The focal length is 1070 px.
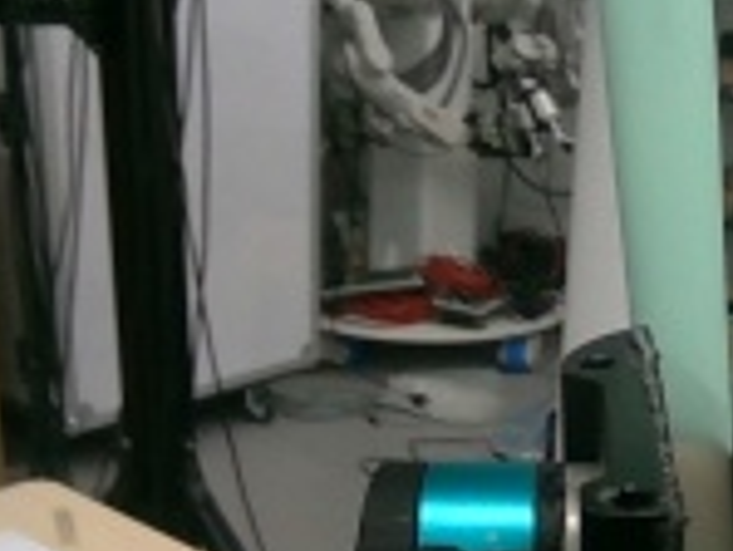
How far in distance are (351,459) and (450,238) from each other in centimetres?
113.3

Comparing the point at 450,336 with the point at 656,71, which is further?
the point at 450,336

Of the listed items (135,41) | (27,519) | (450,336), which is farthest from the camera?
(450,336)

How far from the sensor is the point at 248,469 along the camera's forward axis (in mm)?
2531

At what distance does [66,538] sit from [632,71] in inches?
31.56

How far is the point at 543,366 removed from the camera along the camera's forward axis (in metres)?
3.26

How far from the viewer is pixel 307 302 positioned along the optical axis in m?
3.05

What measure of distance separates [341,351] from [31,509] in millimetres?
2434

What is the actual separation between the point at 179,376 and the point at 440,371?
168.6 cm

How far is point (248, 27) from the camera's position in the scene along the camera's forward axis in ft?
9.12

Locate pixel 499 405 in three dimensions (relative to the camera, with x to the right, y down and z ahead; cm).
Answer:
(36.9, 36.0, 293.4)

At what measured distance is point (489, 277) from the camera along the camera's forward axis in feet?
10.97

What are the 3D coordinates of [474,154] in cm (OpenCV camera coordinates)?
(36.0, -38.7, 351.8)

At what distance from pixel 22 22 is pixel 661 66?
57.55 inches

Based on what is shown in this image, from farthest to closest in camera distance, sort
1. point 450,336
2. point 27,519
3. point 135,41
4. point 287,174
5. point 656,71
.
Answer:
point 450,336 → point 287,174 → point 135,41 → point 27,519 → point 656,71

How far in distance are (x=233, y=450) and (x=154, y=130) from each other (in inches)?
49.16

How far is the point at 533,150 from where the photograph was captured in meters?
3.42

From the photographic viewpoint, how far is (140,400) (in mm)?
1603

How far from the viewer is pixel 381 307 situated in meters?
3.36

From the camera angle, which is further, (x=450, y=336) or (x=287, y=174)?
(x=450, y=336)

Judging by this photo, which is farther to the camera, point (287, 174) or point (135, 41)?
point (287, 174)

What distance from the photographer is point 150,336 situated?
1.58 metres

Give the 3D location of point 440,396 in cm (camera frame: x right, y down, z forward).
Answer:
(21.3, 34.0, 302.4)
